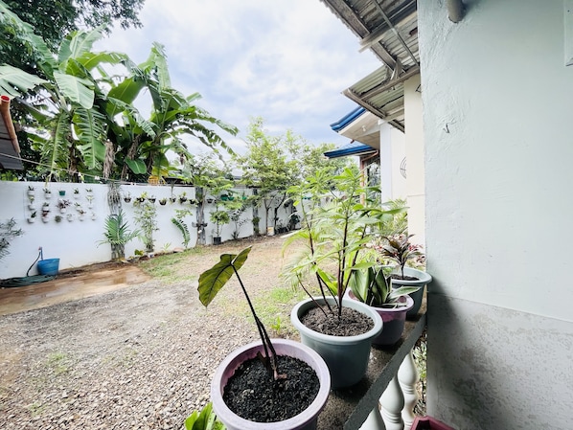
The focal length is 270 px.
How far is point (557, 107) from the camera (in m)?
0.956
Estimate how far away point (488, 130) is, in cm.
107.9
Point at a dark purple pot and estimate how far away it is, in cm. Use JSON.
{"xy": [390, 321], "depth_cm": 103.8}
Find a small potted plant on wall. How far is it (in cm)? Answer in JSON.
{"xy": [268, 366], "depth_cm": 76.1}
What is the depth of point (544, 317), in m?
1.004
